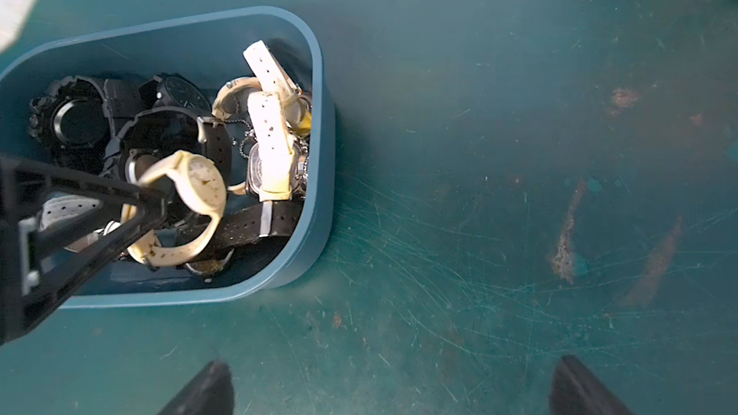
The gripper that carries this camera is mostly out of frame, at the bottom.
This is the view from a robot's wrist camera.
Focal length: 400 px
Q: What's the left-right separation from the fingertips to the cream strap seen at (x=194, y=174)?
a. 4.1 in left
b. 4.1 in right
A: a
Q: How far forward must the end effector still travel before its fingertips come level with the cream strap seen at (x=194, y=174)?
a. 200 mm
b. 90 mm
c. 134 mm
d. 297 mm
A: c
